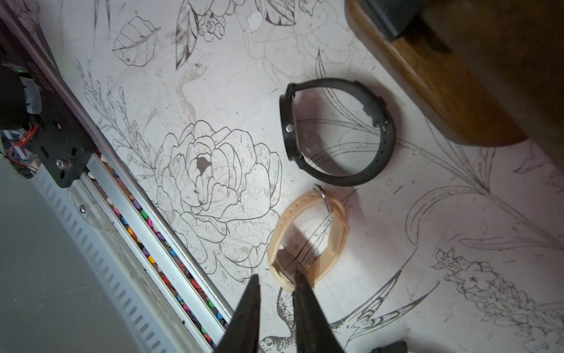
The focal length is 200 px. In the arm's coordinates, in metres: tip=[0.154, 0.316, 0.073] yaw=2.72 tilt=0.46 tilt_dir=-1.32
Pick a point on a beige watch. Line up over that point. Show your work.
Beige watch: at (337, 226)
Where the gripper would land: (302, 231)
Gap right in the picture ≈ 0.027 m
Gap up in the picture ≈ 0.011 m
Picture right, in the arm's axes = (cos(yaw), sin(yaw)) = (cos(2.72), sin(2.72)) = (-0.912, 0.409)
Picture up, in the arm's axes = (-sin(yaw), cos(yaw)) = (-0.409, -0.912)
Move = gap right × picture right + gap up × picture up = 0.027 × (-0.912, 0.409) + 0.011 × (-0.409, -0.912) = (-0.029, 0.001) m
New position = tip + move = (0.154, 0.316) + (-0.029, 0.001) = (0.125, 0.317) m
Distance to move = √((-0.029)² + 0.001²) = 0.029 m
Lined up already (within 0.02 m)? 0.029 ≥ 0.02, so no
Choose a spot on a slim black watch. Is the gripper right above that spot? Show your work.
Slim black watch: at (290, 132)
Where the gripper would land: (302, 231)
Gap right in the picture ≈ -0.001 m
Gap up in the picture ≈ 0.070 m
Picture right, in the arm's axes = (cos(yaw), sin(yaw)) = (cos(2.72), sin(2.72)) = (-0.912, 0.409)
Picture up, in the arm's axes = (-sin(yaw), cos(yaw)) = (-0.409, -0.912)
Move = gap right × picture right + gap up × picture up = -0.001 × (-0.912, 0.409) + 0.070 × (-0.409, -0.912) = (-0.028, -0.064) m
New position = tip + move = (0.154, 0.316) + (-0.028, -0.064) = (0.126, 0.252) m
Distance to move = √((-0.028)² + (-0.064)²) = 0.070 m
Lined up (within 0.02 m)? 0.070 ≥ 0.02, so no
